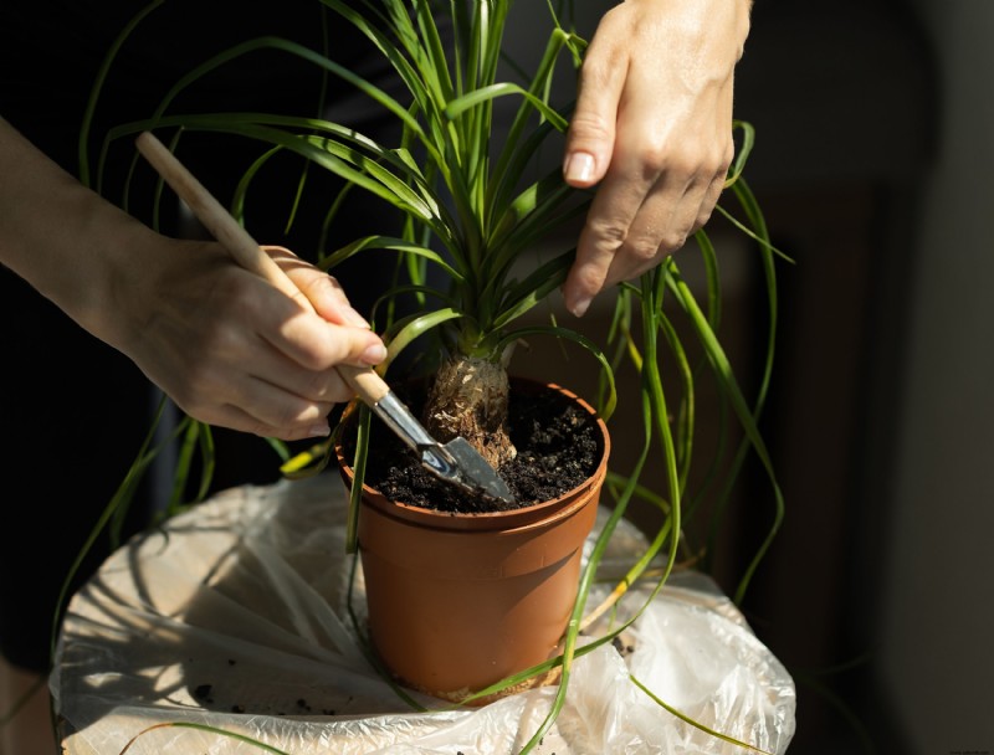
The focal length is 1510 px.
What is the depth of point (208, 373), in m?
0.662
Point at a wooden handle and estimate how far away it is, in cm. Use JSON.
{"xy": [242, 246], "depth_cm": 65.8}
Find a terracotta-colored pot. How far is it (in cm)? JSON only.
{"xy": [472, 583], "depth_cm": 72.1}
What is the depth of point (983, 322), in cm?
99.6
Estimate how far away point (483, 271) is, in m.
0.713
